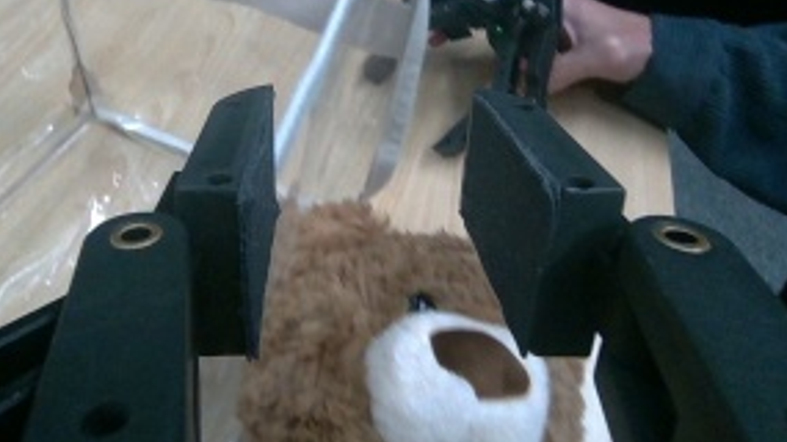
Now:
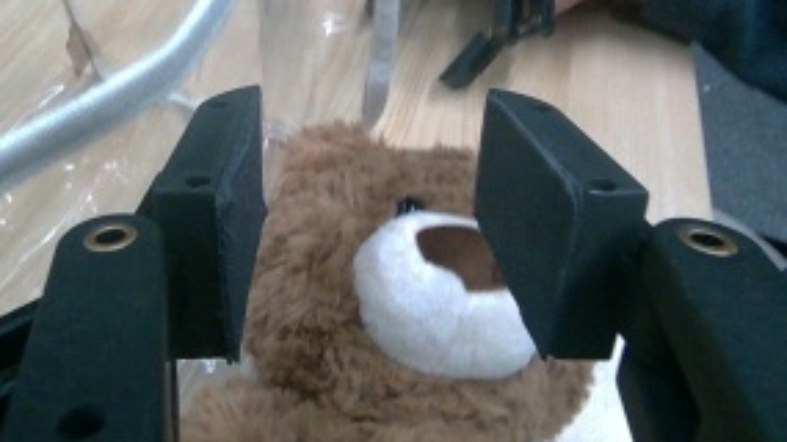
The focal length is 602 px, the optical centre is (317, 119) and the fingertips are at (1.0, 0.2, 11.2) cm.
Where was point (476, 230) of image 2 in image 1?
[487, 335]
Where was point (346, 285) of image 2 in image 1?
[358, 380]
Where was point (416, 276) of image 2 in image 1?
[430, 381]
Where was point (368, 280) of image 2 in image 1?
[381, 378]
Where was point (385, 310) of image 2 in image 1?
[397, 410]
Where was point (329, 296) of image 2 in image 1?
[341, 389]
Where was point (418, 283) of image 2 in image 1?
[432, 388]
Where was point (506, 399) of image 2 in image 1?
out of view
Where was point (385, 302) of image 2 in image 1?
[397, 402]
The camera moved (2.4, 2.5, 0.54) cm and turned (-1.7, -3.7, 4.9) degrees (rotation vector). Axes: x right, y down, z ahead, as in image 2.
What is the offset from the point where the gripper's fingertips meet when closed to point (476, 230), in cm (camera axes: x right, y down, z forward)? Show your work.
Same point in image 1: (487, 335)
Lens distortion: small
Corrected for the turn = (487, 335) rotated by (1.7, 3.7, -4.9) degrees = (545, 302)
Parallax in y = 302 - 230 = 72 px
Pixels from centre = 302 - 119 = 183 px
Depth = (focal length × move down - pixels from centre × move ahead) / parallax = (602 × 2.5 - 183 × 0.54) / 72 = (1505 - 98.82) / 72 = 1406.18 / 72 = 19.5 cm
Right of the camera = (x - centre x) × depth / focal length = (476 - 317) × 19.5 / 602 = 5.2 cm
Down from the camera = (y - centre y) × depth / focal length = (230 - 119) × 19.5 / 602 = 3.6 cm
From the fingertips = (right, down, depth) - fingertips = (5.2, 3.6, 19.5) - (1.0, 0.2, 11.2) = (4.2, 3.4, 8.3) cm
If I closed now, would that point be between the fingertips? no
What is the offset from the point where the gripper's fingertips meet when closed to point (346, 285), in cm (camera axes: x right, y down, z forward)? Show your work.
Same point in image 1: (358, 380)
Lens distortion: small
Corrected for the turn = (358, 380) rotated by (1.7, 3.7, -4.9) degrees = (418, 355)
Parallax in x = 418 - 346 = 72 px
Pixels from centre = 418 - 317 = 101 px
Depth = (focal length × move right - pixels from centre × move ahead) / parallax = (602 × 2.4 - 101 × 0.54) / 72 = (1444.8 - 54.54) / 72 = 1390.26 / 72 = 19.3 cm
Right of the camera = (x - centre x) × depth / focal length = (346 - 317) × 19.3 / 602 = 0.9 cm
Down from the camera = (y - centre y) × depth / focal length = (285 - 119) × 19.3 / 602 = 5.3 cm
From the fingertips = (right, down, depth) - fingertips = (0.9, 5.3, 19.3) - (1.0, 0.2, 11.2) = (-0.1, 5.1, 8.1) cm
If I closed now, would that point be between the fingertips? no
